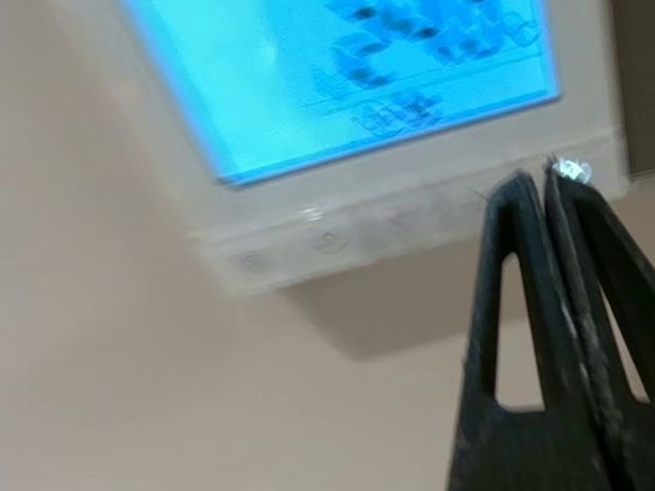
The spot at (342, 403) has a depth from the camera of 196 mm.
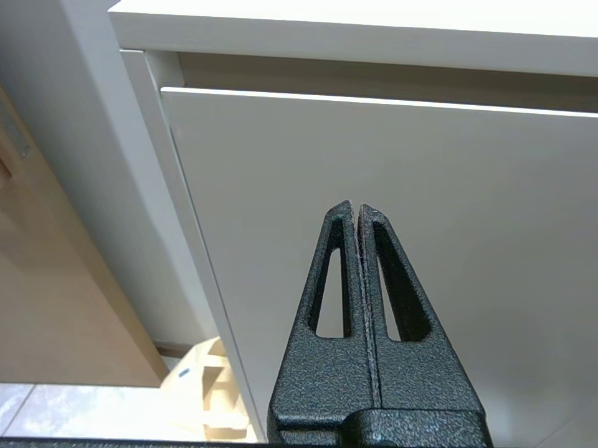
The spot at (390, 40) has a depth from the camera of 189 mm.
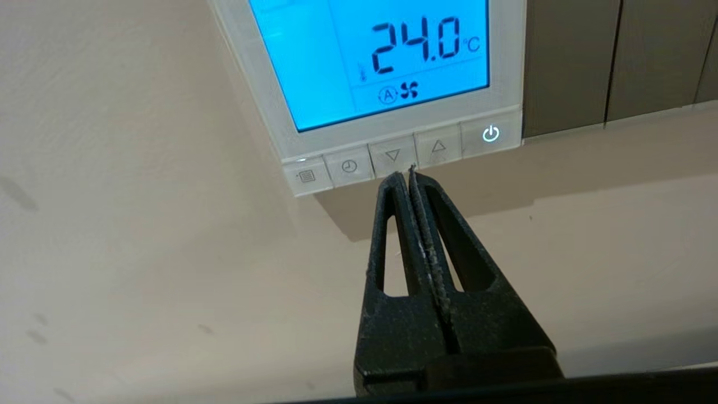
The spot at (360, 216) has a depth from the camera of 164 mm.
